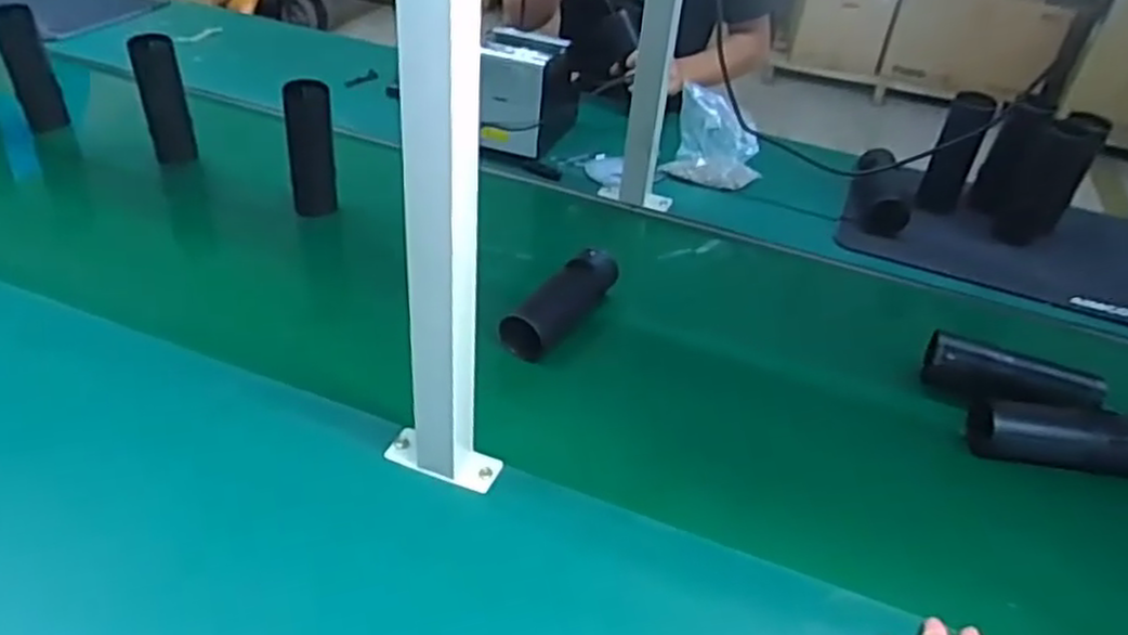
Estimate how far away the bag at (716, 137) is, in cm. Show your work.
Opposite edges: (676, 151), (761, 177)
True span ≈ 12.8 cm
Span in the image = √((761 - 676)² + (177 - 151)²) = 89 px
Focal length ≈ 810 px
Depth = focal length × true span / span in the image = 810 × 12.8 / 89 = 116.5 cm
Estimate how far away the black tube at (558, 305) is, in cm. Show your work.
Opposite edges: (508, 350), (613, 258)
True span ≈ 15.4 cm
Span in the image = √((613 - 508)² + (350 - 258)²) = 140 px
Depth = focal length × true span / span in the image = 810 × 15.4 / 140 = 89.1 cm
